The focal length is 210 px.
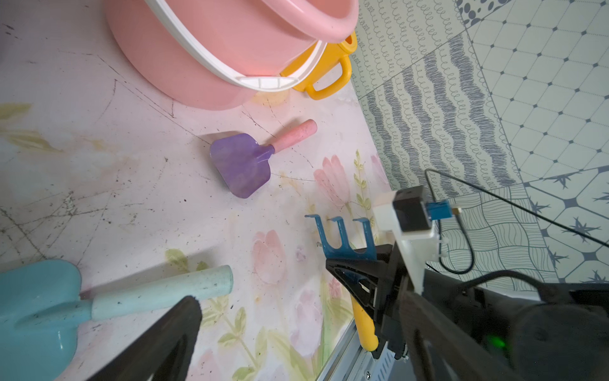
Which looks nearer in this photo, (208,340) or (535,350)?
(535,350)

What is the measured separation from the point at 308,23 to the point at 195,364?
287 millimetres

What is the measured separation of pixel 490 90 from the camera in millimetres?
483

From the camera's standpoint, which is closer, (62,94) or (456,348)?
(456,348)

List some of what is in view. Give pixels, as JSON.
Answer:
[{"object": "light-blue trowel", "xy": [39, 303]}, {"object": "blue fork", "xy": [342, 238]}]

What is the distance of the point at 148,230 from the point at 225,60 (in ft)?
0.530

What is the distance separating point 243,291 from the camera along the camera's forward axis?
24.8 centimetres

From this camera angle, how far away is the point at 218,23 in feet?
0.518

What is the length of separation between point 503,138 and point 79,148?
2.393ft

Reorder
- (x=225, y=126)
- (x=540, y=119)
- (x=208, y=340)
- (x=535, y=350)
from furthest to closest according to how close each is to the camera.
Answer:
1. (x=540, y=119)
2. (x=225, y=126)
3. (x=208, y=340)
4. (x=535, y=350)

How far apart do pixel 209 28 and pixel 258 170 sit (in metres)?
0.166

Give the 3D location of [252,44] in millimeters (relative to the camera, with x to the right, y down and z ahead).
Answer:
(-40, -108, 174)

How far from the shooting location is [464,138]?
1.758ft

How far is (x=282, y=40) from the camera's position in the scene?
17.4 cm

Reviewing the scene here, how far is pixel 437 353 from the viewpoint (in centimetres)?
7.8

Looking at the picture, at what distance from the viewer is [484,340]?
167 millimetres

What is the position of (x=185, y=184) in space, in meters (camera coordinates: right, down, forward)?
(-0.126, -0.001, 0.234)

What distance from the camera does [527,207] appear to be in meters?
0.495
